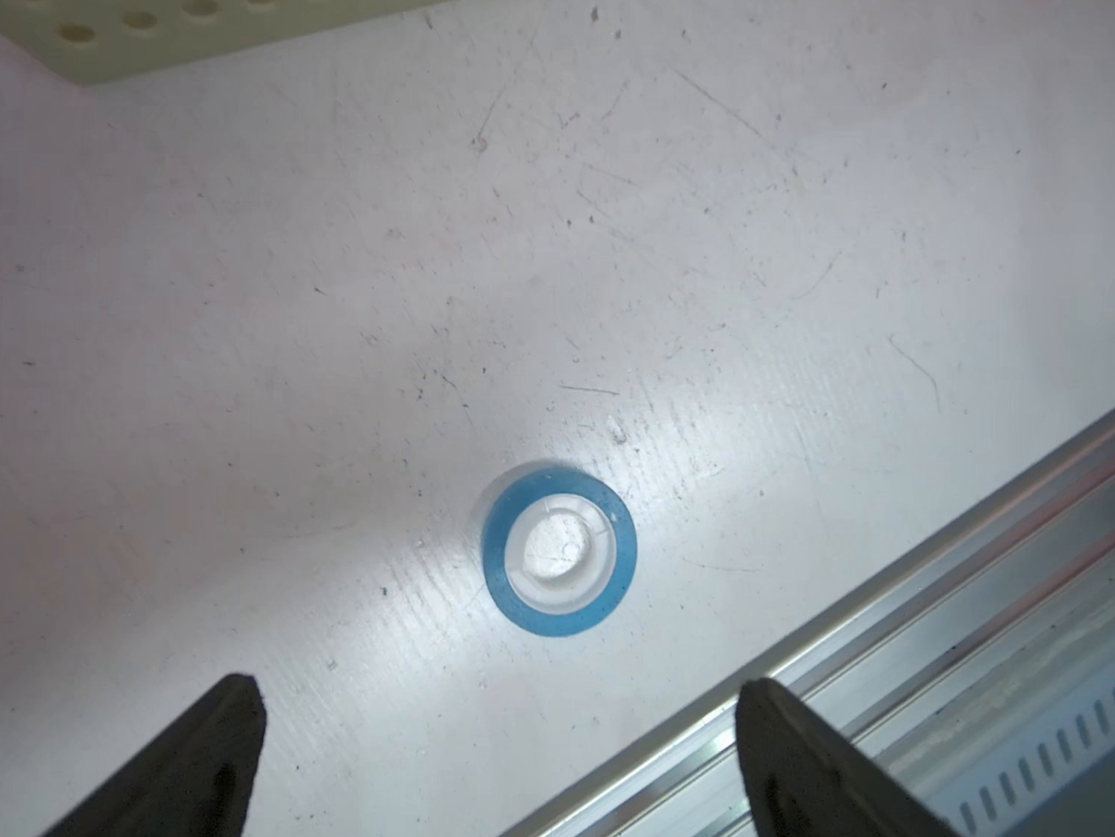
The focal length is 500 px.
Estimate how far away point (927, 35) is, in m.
0.181
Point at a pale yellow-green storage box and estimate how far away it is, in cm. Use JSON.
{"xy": [98, 35], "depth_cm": 12.1}
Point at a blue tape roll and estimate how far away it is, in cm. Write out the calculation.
Position in the image: (557, 480)
Edges: (559, 468), (559, 636)
Span in the image = 636 - 468 = 168 px
True span ≈ 5.4 cm
Depth = focal length * true span / span in the image = 500 * 5.4 / 168 = 16.1 cm
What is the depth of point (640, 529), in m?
0.181
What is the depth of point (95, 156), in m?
0.142
